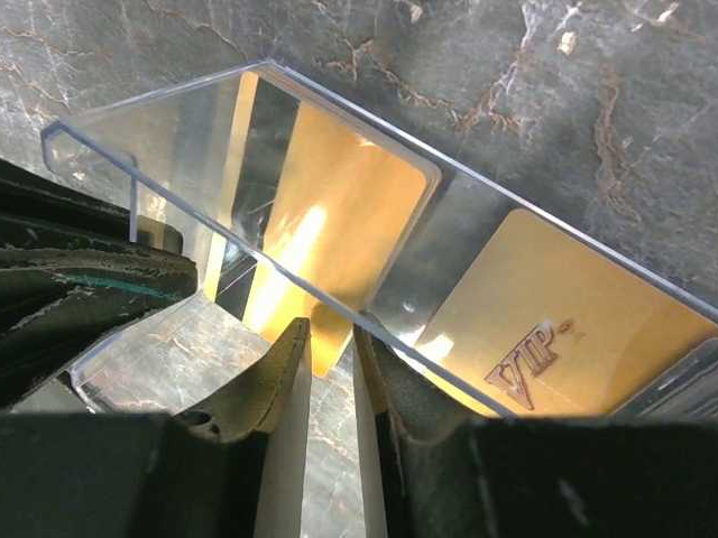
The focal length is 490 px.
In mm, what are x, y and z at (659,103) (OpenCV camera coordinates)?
(57, -31, 94)

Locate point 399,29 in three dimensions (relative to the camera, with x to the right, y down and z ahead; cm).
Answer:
(0.9, -5.3, 10.8)

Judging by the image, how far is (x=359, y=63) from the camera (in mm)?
115

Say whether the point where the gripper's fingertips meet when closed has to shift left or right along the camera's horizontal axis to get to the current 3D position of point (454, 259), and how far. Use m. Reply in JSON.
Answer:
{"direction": "right", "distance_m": 0.033}

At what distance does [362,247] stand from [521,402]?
2.36 inches

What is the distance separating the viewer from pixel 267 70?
12.6cm

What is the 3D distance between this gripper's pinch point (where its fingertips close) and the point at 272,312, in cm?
2.6

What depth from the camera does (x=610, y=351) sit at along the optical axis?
0.12m

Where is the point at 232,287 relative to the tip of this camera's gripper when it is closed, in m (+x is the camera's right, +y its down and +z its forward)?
(-0.035, -0.011, 0.018)

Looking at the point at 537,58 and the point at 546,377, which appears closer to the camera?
the point at 537,58

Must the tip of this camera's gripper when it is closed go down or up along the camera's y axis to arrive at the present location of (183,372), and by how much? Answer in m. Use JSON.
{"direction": "down", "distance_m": 0.034}

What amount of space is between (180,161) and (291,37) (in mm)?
44

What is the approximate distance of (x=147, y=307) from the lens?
0.13 meters

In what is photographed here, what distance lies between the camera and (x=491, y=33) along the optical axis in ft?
0.33

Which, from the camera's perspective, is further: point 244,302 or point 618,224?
point 244,302

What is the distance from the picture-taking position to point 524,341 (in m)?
0.12

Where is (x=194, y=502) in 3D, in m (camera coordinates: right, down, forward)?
(-0.013, 0.019, 0.039)

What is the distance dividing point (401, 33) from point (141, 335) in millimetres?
193

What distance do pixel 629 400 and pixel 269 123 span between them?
0.372 feet

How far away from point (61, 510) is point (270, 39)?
4.67 inches

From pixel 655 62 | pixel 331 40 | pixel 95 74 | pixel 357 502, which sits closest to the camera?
pixel 655 62

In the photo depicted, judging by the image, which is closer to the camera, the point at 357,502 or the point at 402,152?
the point at 402,152

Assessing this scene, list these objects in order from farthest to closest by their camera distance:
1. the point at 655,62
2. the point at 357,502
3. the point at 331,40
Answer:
the point at 357,502, the point at 331,40, the point at 655,62

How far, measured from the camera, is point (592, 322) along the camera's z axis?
11.7cm

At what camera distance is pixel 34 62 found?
0.546ft

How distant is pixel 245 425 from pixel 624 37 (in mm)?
95

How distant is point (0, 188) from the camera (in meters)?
0.10
